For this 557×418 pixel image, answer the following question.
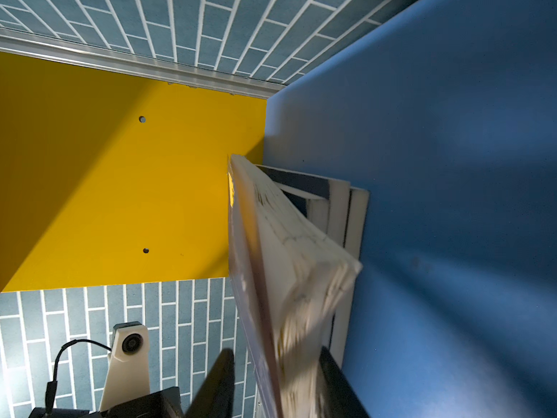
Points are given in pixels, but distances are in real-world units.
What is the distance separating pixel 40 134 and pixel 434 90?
0.294 metres

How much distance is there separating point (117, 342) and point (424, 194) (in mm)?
312

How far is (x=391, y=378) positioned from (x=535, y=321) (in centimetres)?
6.2

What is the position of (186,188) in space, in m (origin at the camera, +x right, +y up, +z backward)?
(-0.101, 0.020, -0.261)

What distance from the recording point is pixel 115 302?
22.34 inches

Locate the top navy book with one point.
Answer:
(293, 264)

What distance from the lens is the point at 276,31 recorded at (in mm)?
376

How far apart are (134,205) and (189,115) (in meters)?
0.105

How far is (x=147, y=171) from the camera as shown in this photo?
0.803 feet

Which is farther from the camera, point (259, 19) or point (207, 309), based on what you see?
point (207, 309)

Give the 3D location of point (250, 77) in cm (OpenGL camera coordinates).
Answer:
(-6.5, 27.9, -56.1)

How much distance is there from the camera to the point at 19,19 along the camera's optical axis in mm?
389

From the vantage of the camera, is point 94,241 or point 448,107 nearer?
point 448,107

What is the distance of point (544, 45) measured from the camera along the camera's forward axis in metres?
0.066

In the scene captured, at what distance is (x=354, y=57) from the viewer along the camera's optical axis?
0.451ft

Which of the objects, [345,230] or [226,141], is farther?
[226,141]

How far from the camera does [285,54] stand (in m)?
0.448

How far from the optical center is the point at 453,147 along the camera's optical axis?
0.087 meters
